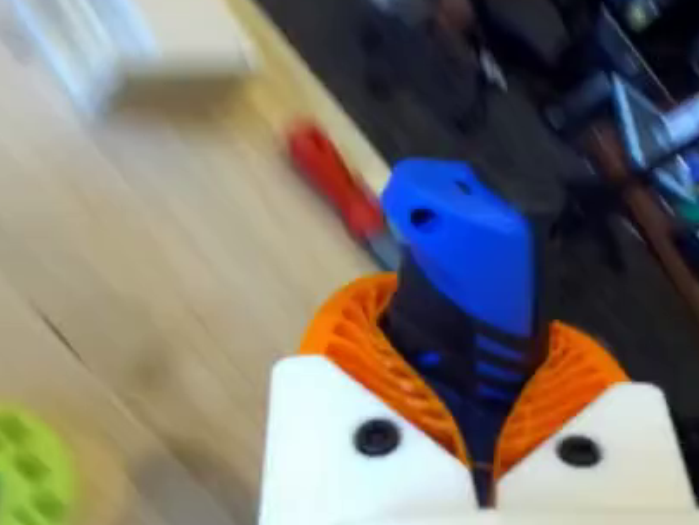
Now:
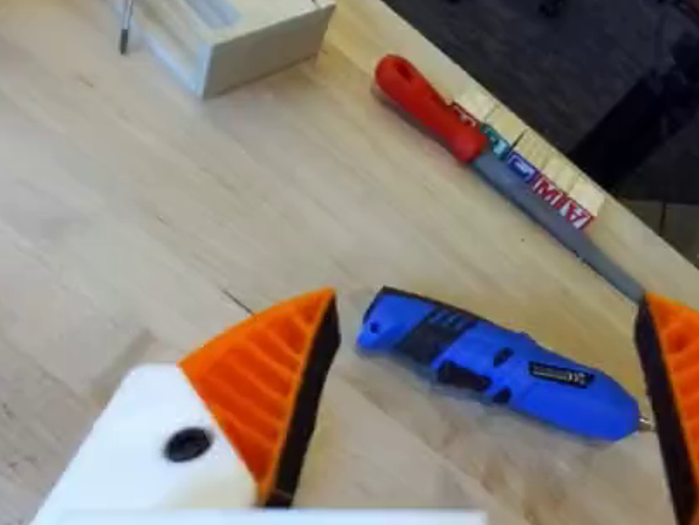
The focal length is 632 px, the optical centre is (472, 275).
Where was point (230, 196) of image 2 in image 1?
[91, 220]
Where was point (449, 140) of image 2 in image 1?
[346, 212]
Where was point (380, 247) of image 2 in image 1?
[250, 310]
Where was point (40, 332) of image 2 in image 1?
out of view
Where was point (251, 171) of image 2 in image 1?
[123, 199]
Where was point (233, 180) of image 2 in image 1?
[100, 204]
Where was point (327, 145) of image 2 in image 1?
[216, 191]
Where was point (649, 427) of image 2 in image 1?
out of view
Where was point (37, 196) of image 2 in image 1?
out of view
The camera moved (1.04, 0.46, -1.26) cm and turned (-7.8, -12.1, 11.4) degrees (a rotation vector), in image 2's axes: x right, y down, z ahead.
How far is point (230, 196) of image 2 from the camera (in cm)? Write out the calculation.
Same point in image 1: (91, 220)
Lens distortion: small
Without the rotation = (91, 220) rotated by (7.8, 12.1, -11.4) degrees = (239, 200)
Parallax in x = 239 - 230 = 9 px, too small to triangulate
Depth by eye ~ 40.4 cm
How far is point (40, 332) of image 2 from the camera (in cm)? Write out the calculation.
Same point in image 1: out of view, so can't triangulate
Depth by eye ~ 31.8 cm
